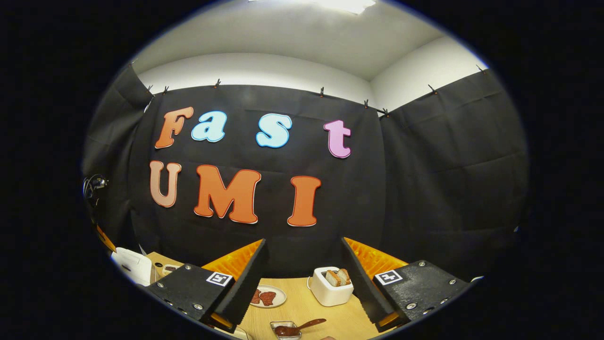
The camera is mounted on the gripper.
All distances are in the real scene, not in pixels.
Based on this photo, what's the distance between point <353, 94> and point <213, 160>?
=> 1873 mm
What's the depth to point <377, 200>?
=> 876 mm
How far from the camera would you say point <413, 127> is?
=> 770 mm
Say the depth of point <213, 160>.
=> 703 mm
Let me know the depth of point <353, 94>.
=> 1675 mm
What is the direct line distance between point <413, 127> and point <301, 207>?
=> 921 mm
